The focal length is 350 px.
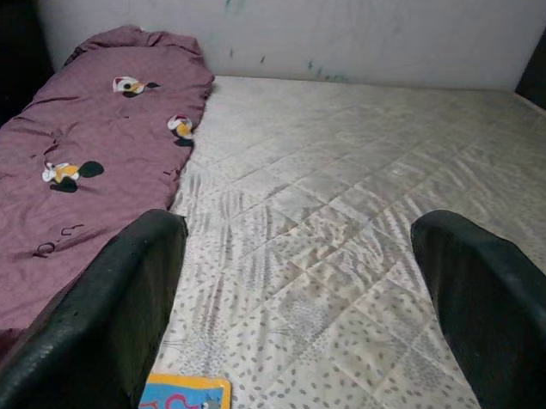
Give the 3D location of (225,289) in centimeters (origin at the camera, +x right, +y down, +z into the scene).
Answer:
(-7.4, 13.3, 54.9)

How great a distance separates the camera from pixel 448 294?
0.285 ft

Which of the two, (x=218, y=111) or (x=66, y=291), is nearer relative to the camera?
(x=66, y=291)

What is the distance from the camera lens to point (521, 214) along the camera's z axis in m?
0.762

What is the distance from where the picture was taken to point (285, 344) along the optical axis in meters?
0.483

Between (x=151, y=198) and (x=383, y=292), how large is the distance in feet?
1.470

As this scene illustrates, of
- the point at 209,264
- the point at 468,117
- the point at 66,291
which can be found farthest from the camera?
the point at 468,117

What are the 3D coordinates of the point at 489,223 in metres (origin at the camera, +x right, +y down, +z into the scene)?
(0.447, 0.040, 0.726)

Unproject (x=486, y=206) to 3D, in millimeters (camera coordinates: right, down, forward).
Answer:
(468, 5, 773)

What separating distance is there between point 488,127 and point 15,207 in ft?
4.193

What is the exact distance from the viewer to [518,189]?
842 millimetres

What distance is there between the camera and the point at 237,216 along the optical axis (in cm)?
68.8

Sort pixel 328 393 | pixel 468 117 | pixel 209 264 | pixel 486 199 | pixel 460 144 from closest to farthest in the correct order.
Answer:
1. pixel 328 393
2. pixel 209 264
3. pixel 486 199
4. pixel 460 144
5. pixel 468 117

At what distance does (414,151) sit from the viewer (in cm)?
95.5

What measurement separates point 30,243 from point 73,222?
7.1cm

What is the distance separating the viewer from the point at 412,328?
513mm

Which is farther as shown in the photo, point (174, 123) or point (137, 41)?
point (137, 41)

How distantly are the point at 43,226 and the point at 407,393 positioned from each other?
0.616 metres

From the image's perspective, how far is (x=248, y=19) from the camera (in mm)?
1241

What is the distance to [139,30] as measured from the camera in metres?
1.222

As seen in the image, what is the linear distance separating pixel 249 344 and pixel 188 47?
1.073 meters

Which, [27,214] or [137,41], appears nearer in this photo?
[27,214]

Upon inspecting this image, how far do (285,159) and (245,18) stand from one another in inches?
26.40
